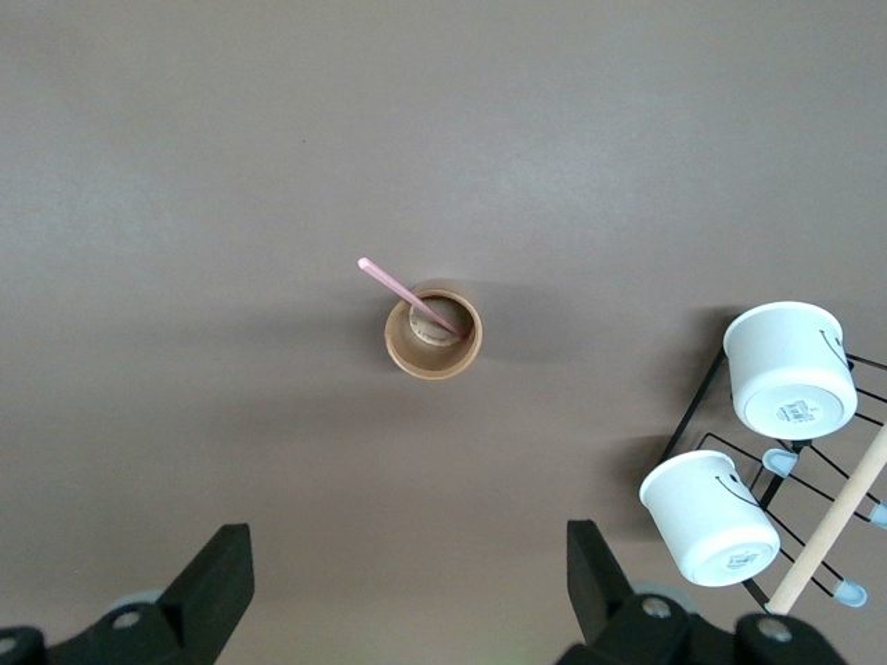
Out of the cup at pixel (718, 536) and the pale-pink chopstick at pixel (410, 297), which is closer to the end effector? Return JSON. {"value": "pale-pink chopstick"}
